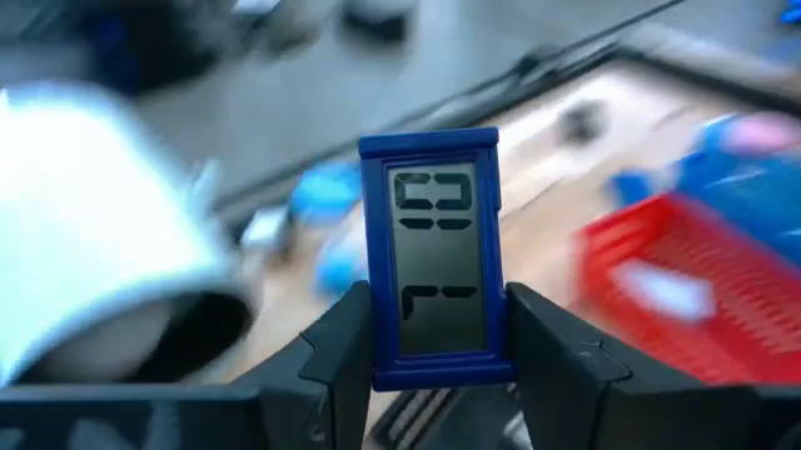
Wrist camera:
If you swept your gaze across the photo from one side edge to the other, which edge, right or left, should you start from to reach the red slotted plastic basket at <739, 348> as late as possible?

left

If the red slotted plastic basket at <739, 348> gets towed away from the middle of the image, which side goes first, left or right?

right

